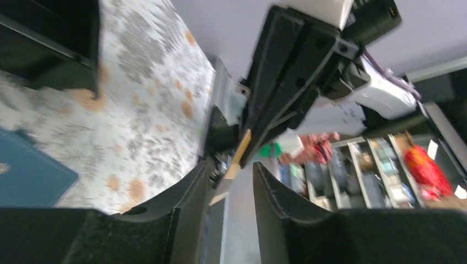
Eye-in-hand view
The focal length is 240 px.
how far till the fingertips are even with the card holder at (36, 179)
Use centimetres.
1.5
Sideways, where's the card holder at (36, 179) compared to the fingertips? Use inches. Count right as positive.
-6.4
